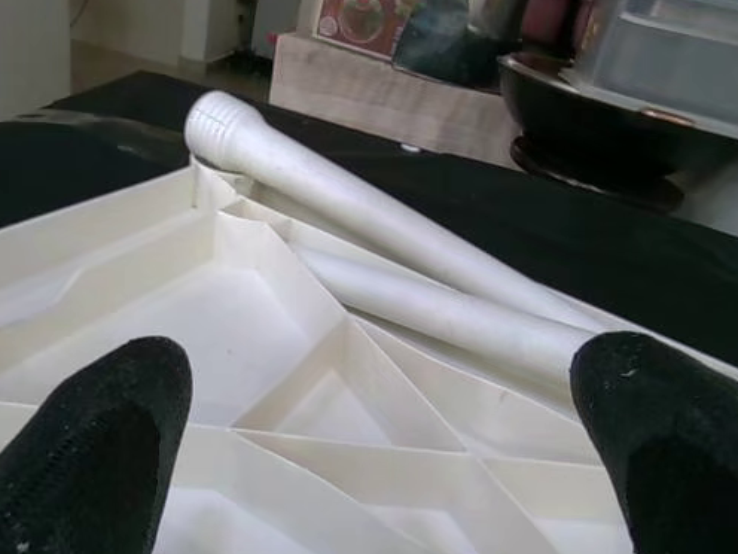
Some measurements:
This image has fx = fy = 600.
- Give me the range from the camera to point [179, 265].
- 29.8 cm.
- From this vantage point, how far off is point [633, 453]?
- 8.3 cm.
- Work out how far point [405, 480] is from point [110, 97].
- 49.9 cm.
